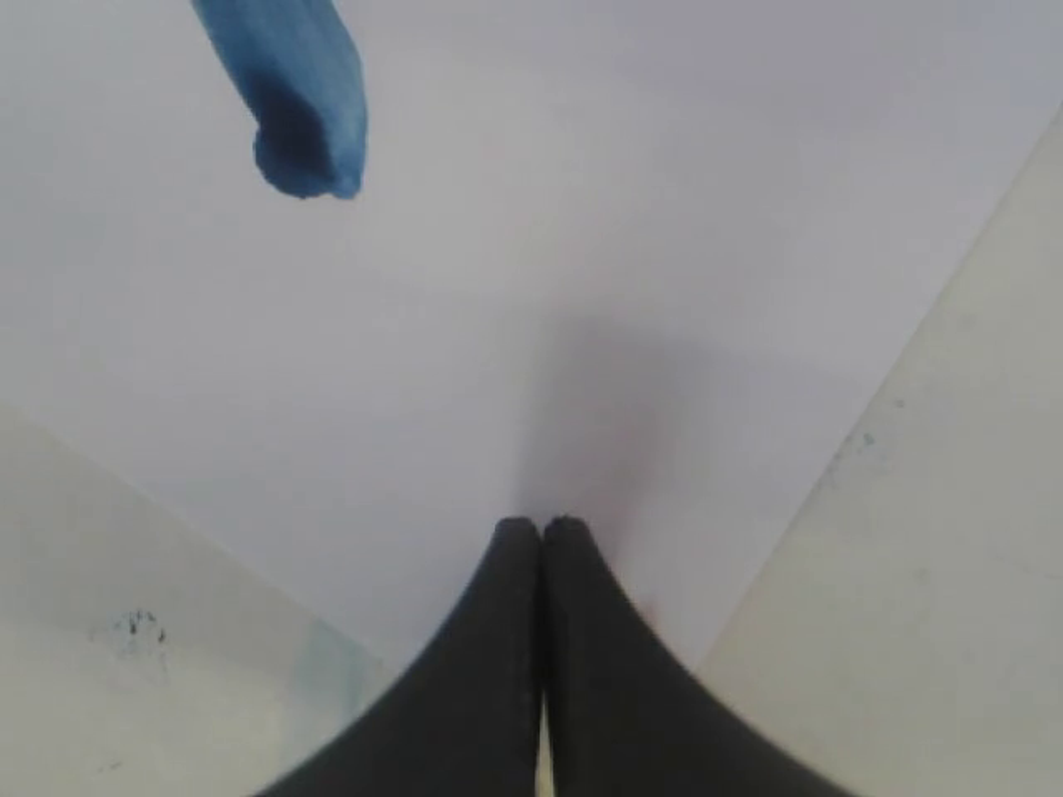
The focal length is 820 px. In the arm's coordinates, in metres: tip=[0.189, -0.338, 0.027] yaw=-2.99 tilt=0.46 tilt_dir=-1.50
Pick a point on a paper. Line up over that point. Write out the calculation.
Paper: pixel (643, 244)
Where the gripper would land: (536, 568)
Gap right in the picture ≈ 0.018 m
Gap up in the picture ≈ 0.053 m
Picture right, in the arm's axes = (cos(yaw), sin(yaw)) = (cos(-2.99), sin(-2.99)) = (-0.989, -0.151)
Picture up, in the arm's axes = (-sin(yaw), cos(yaw)) = (0.151, -0.989)
Move = gap right × picture right + gap up × picture up = 0.018 × (-0.989, -0.151) + 0.053 × (0.151, -0.989) = (-0.010, -0.055) m
New position = tip + move = (0.189, -0.338) + (-0.010, -0.055) = (0.179, -0.393) m
Length of the move = √((-0.010)² + (-0.055)²) = 0.056 m
Already lined up (within 0.02 m)? 0.056 ≥ 0.02, so no
